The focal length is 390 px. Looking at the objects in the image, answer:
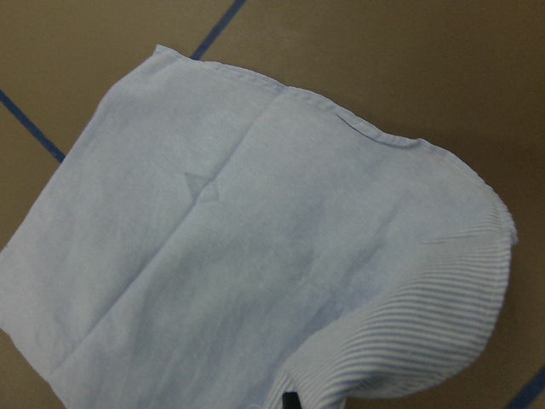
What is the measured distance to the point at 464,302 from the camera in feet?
0.701

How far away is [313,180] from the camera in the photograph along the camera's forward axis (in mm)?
343

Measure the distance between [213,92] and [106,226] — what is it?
0.161 m

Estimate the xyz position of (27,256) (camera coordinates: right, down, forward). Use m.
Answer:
(-0.245, 0.054, 0.392)

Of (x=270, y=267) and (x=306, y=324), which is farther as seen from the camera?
(x=270, y=267)

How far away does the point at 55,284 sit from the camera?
0.379 metres

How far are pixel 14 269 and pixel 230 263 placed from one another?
22.6 centimetres

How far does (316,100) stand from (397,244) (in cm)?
14.5

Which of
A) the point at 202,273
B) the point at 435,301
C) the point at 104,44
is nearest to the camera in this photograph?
the point at 435,301

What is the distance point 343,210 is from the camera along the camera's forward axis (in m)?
0.329

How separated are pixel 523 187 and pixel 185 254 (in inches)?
11.17

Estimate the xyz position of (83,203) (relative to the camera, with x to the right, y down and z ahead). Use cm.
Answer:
(-18.2, 0.0, 37.8)

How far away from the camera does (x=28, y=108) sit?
0.432 metres

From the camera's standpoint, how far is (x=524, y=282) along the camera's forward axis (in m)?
0.296

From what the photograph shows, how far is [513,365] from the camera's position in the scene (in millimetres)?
290

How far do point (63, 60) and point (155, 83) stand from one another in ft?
0.411

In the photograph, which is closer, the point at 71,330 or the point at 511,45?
the point at 511,45

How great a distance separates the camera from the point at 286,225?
342 millimetres

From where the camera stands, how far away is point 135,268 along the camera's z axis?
1.177 feet

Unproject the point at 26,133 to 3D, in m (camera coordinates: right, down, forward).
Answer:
(-0.268, -0.076, 0.427)

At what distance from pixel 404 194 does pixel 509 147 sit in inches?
3.54

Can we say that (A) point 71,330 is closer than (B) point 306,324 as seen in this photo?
No

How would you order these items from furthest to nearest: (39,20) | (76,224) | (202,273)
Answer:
(39,20), (76,224), (202,273)
